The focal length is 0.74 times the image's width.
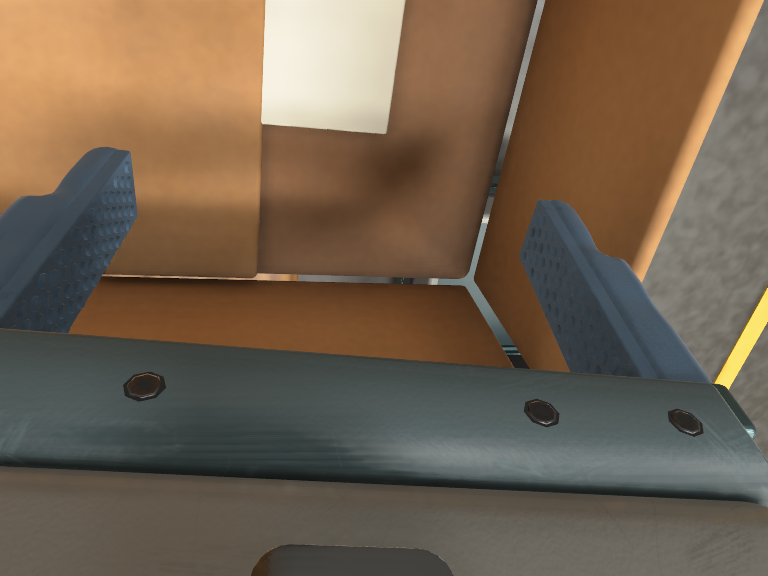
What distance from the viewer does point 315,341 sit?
0.783 feet

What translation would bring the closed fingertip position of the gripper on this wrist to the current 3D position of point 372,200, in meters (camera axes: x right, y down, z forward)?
(0.007, -0.018, 0.104)

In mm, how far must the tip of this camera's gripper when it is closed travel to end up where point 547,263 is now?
59

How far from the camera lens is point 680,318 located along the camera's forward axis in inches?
66.23

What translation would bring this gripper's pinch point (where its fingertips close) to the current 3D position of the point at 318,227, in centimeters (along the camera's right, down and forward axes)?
(-1.8, -0.5, 10.6)

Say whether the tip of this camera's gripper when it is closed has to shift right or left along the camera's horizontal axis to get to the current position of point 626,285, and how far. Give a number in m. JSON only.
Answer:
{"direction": "right", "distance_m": 0.068}

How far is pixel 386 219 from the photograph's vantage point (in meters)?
0.273

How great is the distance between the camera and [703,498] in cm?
7.1

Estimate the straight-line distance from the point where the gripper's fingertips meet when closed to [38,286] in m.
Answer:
0.080

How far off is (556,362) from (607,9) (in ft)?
0.409

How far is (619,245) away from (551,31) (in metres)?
0.099

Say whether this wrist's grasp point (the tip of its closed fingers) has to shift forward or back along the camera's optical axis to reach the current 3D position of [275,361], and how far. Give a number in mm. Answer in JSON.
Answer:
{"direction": "back", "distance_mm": 86}

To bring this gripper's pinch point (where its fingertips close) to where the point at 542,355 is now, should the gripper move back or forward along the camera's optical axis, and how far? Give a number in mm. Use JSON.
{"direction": "forward", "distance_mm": 66}

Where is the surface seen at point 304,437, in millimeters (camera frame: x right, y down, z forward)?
(-9, 17, 66)

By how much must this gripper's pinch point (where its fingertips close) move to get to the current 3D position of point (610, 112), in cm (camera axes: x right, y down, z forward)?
(8.7, -3.5, 2.7)

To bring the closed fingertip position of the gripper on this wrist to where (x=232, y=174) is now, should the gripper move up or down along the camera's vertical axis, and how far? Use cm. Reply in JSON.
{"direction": "up", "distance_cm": 2.5}

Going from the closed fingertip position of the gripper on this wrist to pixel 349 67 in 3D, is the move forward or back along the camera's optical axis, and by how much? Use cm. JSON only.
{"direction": "forward", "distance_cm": 6.6}

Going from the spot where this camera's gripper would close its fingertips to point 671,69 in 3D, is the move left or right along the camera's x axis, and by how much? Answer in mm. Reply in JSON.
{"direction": "right", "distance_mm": 94}

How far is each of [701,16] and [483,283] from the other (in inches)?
6.09

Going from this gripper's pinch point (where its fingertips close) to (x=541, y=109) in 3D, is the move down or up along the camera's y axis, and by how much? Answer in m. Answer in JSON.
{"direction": "up", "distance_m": 0.050}
